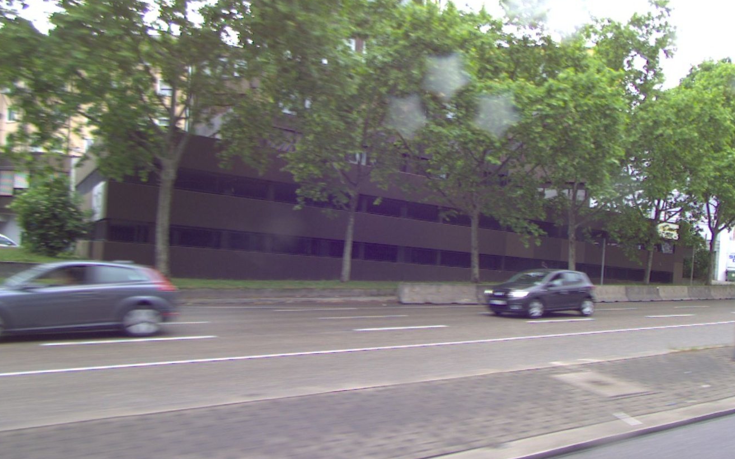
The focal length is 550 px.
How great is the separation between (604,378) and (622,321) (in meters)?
9.47

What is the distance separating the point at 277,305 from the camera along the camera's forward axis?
17.6 metres

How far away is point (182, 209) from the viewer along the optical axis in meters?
26.3

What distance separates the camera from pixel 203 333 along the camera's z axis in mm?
10723

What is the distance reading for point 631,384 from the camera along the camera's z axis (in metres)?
6.44

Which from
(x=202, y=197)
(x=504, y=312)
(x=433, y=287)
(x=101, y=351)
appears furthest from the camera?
(x=202, y=197)

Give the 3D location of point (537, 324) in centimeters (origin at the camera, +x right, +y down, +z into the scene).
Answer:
(424, 228, 1368)

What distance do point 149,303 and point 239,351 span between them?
10.4ft

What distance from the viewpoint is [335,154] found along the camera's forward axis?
19984 millimetres

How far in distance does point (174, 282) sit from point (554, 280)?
11901 mm

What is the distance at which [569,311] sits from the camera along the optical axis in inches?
732

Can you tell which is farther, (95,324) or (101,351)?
(95,324)

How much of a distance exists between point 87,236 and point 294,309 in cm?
2009

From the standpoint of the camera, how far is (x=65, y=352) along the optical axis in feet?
26.3

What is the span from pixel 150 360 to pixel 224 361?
1.00m

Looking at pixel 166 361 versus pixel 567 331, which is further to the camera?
pixel 567 331

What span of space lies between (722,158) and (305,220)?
2316cm

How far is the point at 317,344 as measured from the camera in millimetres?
9306

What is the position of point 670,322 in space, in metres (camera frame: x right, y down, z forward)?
(8.23, 2.44, 14.91)

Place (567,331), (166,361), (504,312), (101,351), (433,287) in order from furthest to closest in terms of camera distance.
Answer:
(433,287) → (504,312) → (567,331) → (101,351) → (166,361)

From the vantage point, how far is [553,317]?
52.3 feet

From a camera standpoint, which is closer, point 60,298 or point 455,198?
point 60,298

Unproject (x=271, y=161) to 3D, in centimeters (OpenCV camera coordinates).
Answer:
(-497, -337, 2887)
